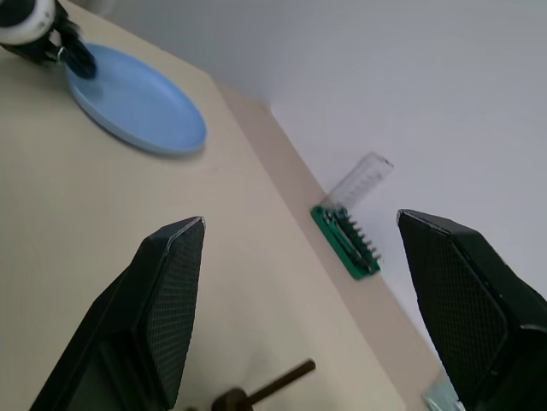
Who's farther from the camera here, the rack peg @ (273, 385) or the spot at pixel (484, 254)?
The farther one is the rack peg @ (273, 385).
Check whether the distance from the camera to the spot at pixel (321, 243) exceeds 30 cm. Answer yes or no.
yes
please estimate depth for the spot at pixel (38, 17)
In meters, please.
That's 0.279 m.
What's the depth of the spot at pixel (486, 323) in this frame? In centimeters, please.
The camera is 6.3 cm from the spot at pixel (486, 323).
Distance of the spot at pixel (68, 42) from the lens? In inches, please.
Around 12.7 in.
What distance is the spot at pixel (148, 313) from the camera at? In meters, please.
It's roughly 0.060 m from the lens.
